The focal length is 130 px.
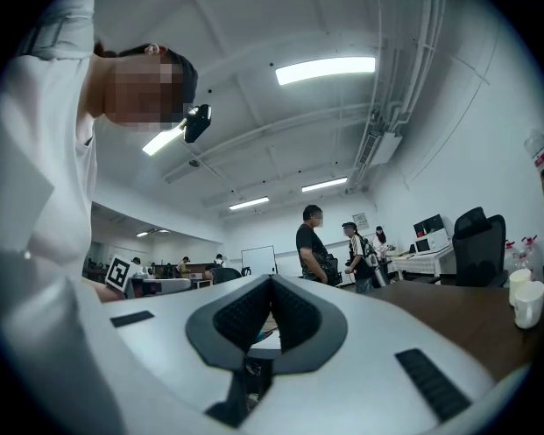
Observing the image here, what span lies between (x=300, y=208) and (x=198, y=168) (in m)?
3.552

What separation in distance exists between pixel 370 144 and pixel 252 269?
4.686 meters

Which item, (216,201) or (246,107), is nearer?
(246,107)

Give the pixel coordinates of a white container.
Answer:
(526, 303)

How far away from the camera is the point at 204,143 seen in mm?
2486

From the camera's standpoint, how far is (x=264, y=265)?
4172 mm

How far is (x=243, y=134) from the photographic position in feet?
7.444

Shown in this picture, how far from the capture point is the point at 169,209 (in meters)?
3.115

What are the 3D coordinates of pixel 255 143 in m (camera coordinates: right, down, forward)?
(-0.343, -1.503, 2.474)

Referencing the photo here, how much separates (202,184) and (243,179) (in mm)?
1229

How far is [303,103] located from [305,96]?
0.455 ft

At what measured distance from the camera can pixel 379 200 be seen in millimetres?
3560

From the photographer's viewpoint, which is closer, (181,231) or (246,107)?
(246,107)

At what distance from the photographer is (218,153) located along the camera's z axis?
2.706 m

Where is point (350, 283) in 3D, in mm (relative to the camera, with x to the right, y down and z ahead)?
(2511, 2131, 3660)

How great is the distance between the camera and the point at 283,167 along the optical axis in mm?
3430

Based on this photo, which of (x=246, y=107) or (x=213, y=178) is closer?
(x=246, y=107)

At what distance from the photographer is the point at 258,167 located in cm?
334.4
